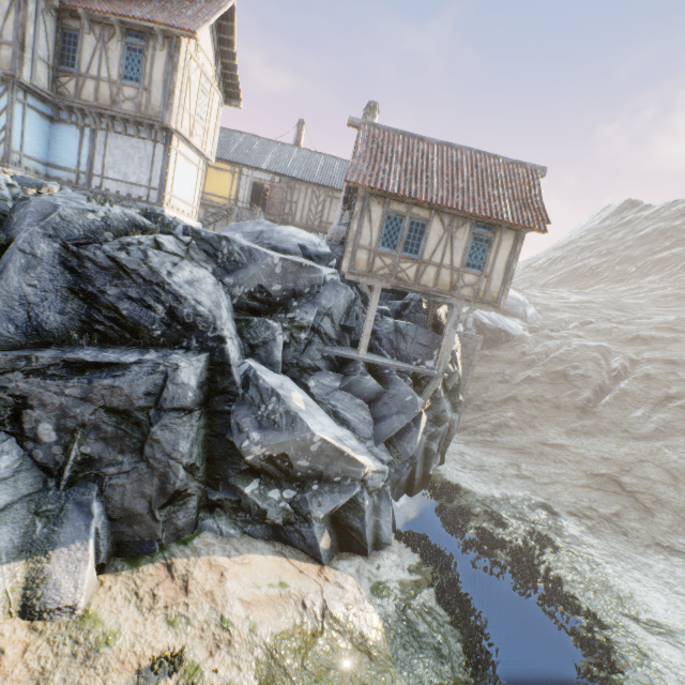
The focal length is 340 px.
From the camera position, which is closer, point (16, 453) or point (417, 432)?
point (16, 453)

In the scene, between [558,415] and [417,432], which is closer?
[417,432]

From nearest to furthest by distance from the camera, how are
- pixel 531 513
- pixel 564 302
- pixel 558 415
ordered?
pixel 531 513 → pixel 558 415 → pixel 564 302

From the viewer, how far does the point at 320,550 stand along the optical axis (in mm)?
10281

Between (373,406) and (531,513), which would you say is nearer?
(373,406)

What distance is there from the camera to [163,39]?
12477 millimetres

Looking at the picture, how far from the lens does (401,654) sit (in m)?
8.55

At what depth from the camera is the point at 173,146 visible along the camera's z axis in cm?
1384

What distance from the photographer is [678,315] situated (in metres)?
45.9

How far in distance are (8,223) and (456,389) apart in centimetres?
1824

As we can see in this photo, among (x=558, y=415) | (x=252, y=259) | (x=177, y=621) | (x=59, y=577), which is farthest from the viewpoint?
(x=558, y=415)

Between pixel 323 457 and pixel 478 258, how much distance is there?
29.8ft

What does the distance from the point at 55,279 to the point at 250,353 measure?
16.9 ft

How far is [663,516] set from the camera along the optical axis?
16750mm

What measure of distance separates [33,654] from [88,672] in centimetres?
95

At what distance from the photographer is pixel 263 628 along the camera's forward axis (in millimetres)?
7484

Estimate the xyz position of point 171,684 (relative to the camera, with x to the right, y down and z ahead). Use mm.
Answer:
(-2998, 6006, 6016)

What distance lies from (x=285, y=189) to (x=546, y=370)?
1091 inches

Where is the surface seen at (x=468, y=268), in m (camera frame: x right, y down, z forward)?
(4.74, -2.80, 12.90)

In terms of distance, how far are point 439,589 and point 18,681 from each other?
10066mm

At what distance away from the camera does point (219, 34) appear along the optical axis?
49.2 feet

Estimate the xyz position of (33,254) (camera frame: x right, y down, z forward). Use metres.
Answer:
(-6.90, -1.97, 7.65)

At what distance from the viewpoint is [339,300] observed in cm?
1396
